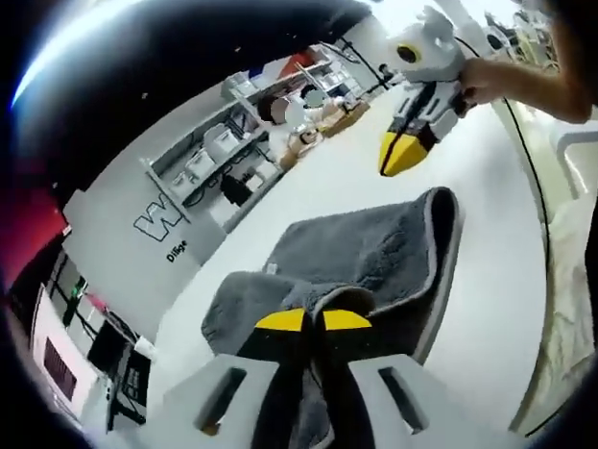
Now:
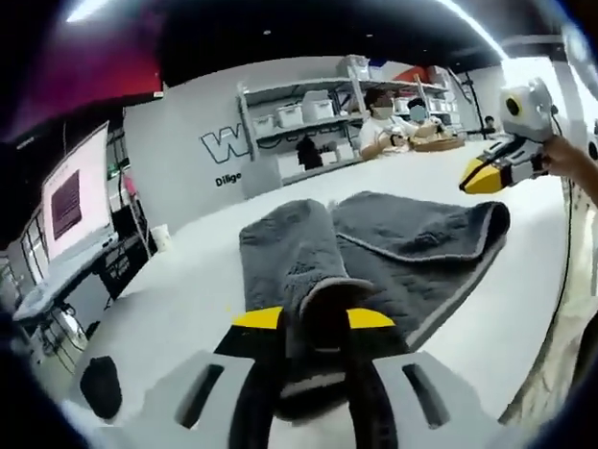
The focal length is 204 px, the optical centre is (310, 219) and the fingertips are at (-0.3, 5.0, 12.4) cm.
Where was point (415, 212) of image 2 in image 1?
[351, 235]
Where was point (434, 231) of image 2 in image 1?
[375, 265]
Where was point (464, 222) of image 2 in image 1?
[404, 238]
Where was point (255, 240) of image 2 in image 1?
[217, 332]
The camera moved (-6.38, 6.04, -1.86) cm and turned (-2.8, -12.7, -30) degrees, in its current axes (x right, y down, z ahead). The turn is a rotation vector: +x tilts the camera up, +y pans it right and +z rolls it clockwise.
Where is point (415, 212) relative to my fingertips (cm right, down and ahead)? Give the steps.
Match in image 1: (351, 235)
Lens distortion: small
Corrected for the turn = (351, 235) rotated by (2.8, 12.7, 30) degrees = (386, 258)
Parallax in y = 258 − 212 = 46 px
Pixels from centre = 258 − 219 = 39 px
Depth = (focal length × move down − pixels from centre × move ahead) ÷ parallax = (204 × 6.04 − 39 × (-1.86)) ÷ 46 = (1232.16 − (-72.54)) ÷ 46 = 1304.7 ÷ 46 = 28.4 cm
Right of the camera ≈ 16.1 cm
Down from the camera ≈ -1.0 cm
From the fingertips = (right, down, depth) − fingertips = (16.1, -1.0, 28.4) − (-0.3, 5.0, 12.4) = (16.4, -6.0, 16.0) cm
Would closing now pinch that exact spot? no
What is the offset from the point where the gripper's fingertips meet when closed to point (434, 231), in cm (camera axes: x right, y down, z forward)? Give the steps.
Match in image 1: (375, 265)
Lens distortion: large, but it has little effect on this depth
Corrected for the turn = (375, 265) rotated by (2.8, 12.7, 30) degrees = (393, 299)
Parallax in y = 299 − 231 = 68 px
Pixels from centre = 299 − 219 = 80 px
Depth = (focal length × move down − pixels from centre × move ahead) ÷ parallax = (204 × 6.04 − 80 × (-1.86)) ÷ 68 = (1232.16 − (-148.8)) ÷ 68 = 1380.96 ÷ 68 = 20.3 cm
Right of the camera ≈ 14.2 cm
Down from the camera ≈ 1.3 cm
From the fingertips = (right, down, depth) − fingertips = (14.2, 1.3, 20.3) − (-0.3, 5.0, 12.4) = (14.5, -3.7, 7.9) cm
Would closing now pinch that exact spot? no
